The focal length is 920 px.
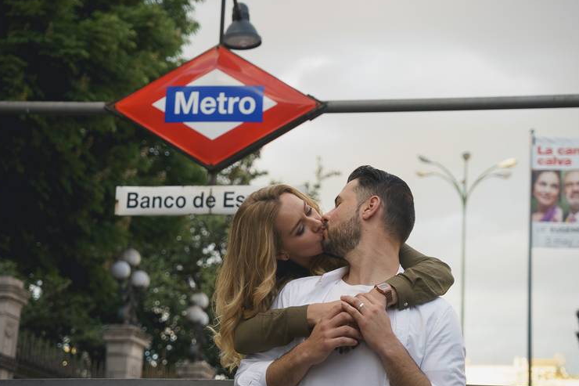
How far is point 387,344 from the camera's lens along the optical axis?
3128 millimetres

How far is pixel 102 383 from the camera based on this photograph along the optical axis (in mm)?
4230

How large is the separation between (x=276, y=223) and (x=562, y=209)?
11.5 m

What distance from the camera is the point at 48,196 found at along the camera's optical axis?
60.6ft

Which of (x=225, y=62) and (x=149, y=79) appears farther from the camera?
(x=149, y=79)

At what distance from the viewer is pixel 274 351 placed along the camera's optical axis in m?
3.53

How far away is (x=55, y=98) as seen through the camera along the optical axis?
717 inches

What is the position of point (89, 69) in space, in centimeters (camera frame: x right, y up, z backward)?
(-393, 243, -1816)

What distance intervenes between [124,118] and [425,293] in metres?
5.10

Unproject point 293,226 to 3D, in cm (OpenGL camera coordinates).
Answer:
(2, -14, -389)

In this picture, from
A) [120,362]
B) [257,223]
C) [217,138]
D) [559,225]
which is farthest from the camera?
[120,362]

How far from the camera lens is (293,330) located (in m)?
3.38

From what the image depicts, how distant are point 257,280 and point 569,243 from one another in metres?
11.2

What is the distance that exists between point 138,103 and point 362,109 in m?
1.93

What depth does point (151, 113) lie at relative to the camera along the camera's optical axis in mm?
7899

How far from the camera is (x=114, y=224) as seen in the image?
20.4 metres

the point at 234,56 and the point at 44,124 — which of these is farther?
the point at 44,124

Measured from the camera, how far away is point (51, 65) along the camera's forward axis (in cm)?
1757

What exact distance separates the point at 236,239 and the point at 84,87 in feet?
46.9

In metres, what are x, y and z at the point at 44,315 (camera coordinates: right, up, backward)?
(-8.06, -4.05, -30.58)

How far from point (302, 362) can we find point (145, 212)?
4.40 meters

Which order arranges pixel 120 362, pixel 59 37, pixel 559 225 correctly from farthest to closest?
pixel 120 362 → pixel 59 37 → pixel 559 225
